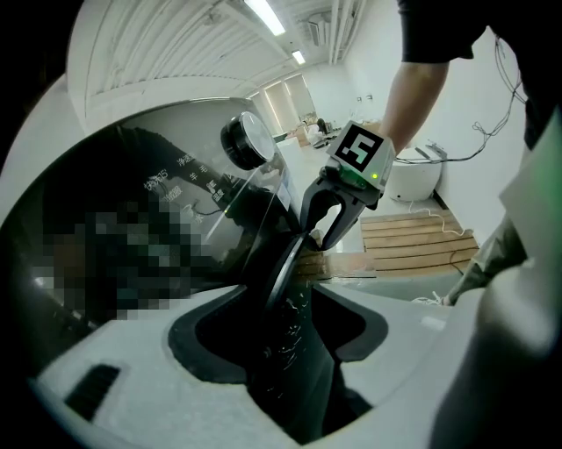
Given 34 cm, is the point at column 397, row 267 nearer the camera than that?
No
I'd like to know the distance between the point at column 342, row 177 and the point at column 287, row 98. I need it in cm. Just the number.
557.0
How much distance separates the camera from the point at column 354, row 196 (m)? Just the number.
0.186
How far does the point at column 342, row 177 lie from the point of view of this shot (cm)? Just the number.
18.7
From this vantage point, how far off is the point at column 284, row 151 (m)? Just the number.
2.800
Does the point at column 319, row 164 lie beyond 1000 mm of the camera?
Yes
